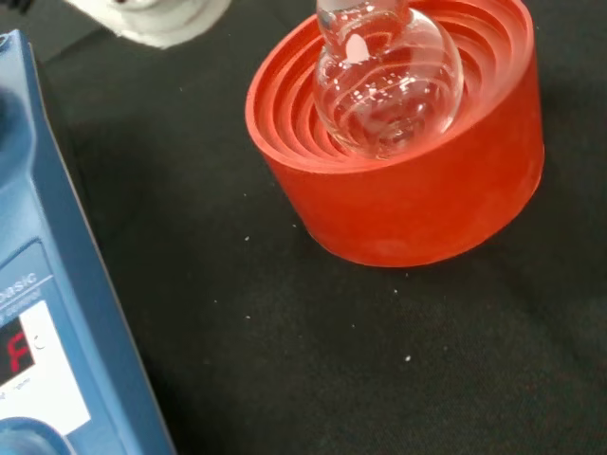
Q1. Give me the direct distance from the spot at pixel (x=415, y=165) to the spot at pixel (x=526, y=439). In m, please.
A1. around 0.077 metres

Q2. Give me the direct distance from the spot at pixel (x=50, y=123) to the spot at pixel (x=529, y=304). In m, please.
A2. around 0.206 metres

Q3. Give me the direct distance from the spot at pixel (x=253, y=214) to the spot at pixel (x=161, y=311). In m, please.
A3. around 0.053 metres

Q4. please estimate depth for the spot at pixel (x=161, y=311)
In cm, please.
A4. around 22.2 centimetres

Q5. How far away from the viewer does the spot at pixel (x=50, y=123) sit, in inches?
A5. around 10.0 inches

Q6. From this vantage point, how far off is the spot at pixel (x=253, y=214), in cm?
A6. around 23.7 centimetres

